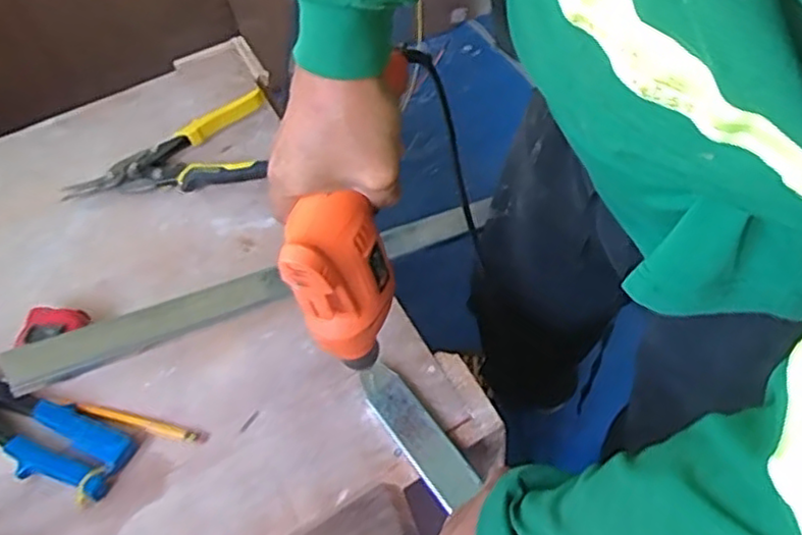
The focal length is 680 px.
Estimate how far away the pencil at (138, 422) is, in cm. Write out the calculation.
Edges: (69, 405), (205, 439)
Actual span across the line of sight ≈ 12.7 cm
Span in the image = sqrt((205 - 69)^2 + (439 - 405)^2) = 140 px
Depth = focal length * actual span / span in the image = 680 * 12.7 / 140 = 61.7 cm
